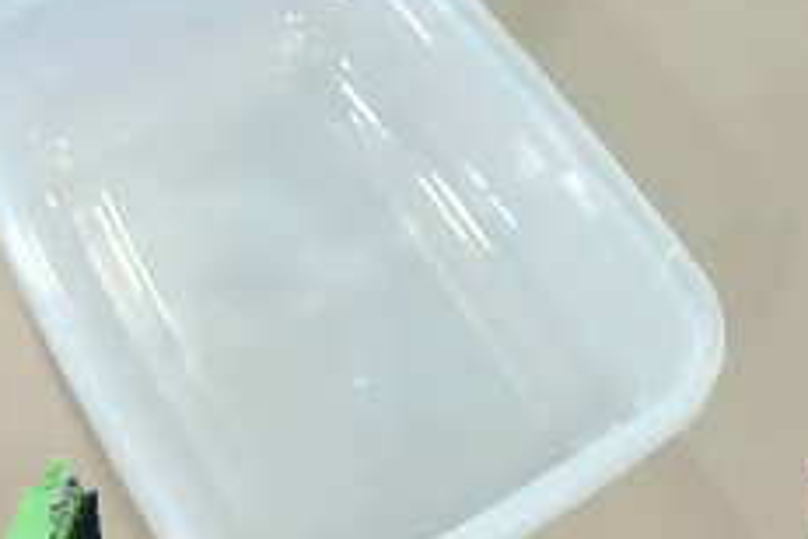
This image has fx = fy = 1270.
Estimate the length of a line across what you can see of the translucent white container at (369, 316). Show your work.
Physical span ~ 21.5 cm
Opposite edges: (60, 367), (537, 69)
Span in the image = sqrt((537 - 60)**2 + (367 - 69)**2) = 562 px
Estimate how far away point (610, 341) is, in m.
0.514
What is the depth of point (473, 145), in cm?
55.6
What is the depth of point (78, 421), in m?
0.536
